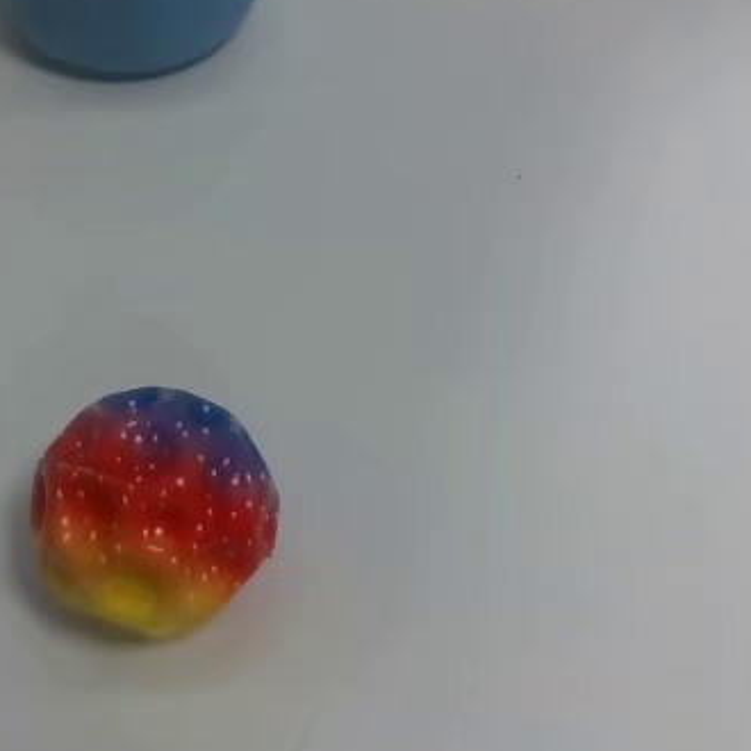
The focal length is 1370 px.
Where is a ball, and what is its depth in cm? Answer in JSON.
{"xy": [153, 510], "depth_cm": 35.8}
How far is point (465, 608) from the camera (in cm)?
39.7
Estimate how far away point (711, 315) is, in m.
0.461
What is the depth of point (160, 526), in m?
0.358
